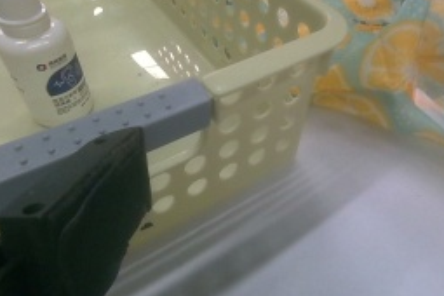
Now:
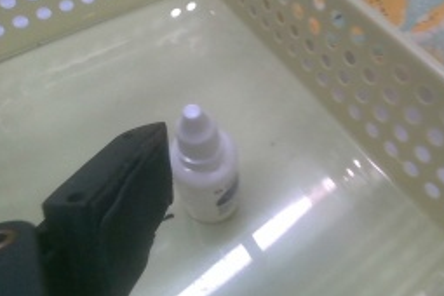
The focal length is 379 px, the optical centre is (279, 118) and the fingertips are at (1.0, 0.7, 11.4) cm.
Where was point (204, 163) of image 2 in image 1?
[18, 24]
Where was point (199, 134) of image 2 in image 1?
out of view
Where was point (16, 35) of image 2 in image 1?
out of view
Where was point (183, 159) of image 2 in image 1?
out of view
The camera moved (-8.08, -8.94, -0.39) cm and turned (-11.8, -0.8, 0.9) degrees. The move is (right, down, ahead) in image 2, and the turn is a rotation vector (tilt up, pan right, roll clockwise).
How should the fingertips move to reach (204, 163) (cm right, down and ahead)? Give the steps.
In image 1: (18, 24)
Lens distortion: small
With the camera's turn undone = (18, 24) rotated by (11.8, 0.8, -0.9) degrees = (4, -59)
Disparity in y = -59 − 163 = -222 px
Pixels from centre = -59 − 118 = -177 px
Depth = (focal length × move down − pixels from centre × move ahead) ÷ disparity = (379 × (-8.94) − (-177) × (-0.39)) ÷ (-222) = (-3388.26 − 69.03) ÷ (-222) = -3457.29 ÷ (-222) = 15.6 cm
Right of the camera = (x − centre x) × depth ÷ focal length = (204 − 279) × 15.6 ÷ 379 = -3.1 cm
Down from the camera = (y − centre y) × depth ÷ focal length = (163 − 118) × 15.6 ÷ 379 = 1.9 cm
From the fingertips = (right, down, depth) − fingertips = (-3.1, 1.9, 15.6) − (1.0, 0.7, 11.4) = (-4.1, 1.2, 4.2) cm
Between the fingers? no
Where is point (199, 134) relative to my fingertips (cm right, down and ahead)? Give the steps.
In image 1: out of view, so can't triangulate
Depth ≈ 14.3 cm
Right of the camera = (x − centre x) × depth ÷ focal length = (199 − 279) × 14.3 ÷ 379 = -3.0 cm
Down from the camera = (y − centre y) × depth ÷ focal length = (134 − 118) × 14.3 ÷ 379 = 0.6 cm
From the fingertips = (right, down, depth) − fingertips = (-3.0, 0.6, 14.3) − (1.0, 0.7, 11.4) = (-4.0, -0.1, 2.9) cm
Between the fingers? no
